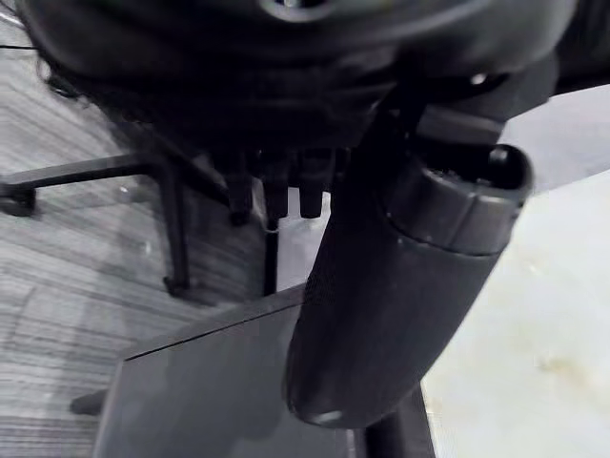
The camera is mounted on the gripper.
distance camera the spot at pixel (343, 292)
A) 66mm
B) 31mm
Answer: A
distance camera the spot at pixel (340, 85)
A) 147mm
B) 88mm
C) 53mm
D) 245mm
Answer: C
distance camera the spot at pixel (195, 293)
A) 1448mm
B) 775mm
C) 5050mm
D) 2704mm
Answer: B
distance camera the spot at pixel (172, 227)
A) 278mm
B) 452mm
C) 1196mm
D) 735mm
Answer: D
distance camera the spot at pixel (287, 176)
A) 103mm
B) 55mm
Answer: A
distance camera the spot at pixel (334, 15)
A) 20mm
B) 42mm
C) 9mm
Answer: B
What's the distance from my viewpoint to the spot at pixel (106, 404)?
A) 48mm
B) 333mm
C) 92mm
D) 175mm
Answer: B
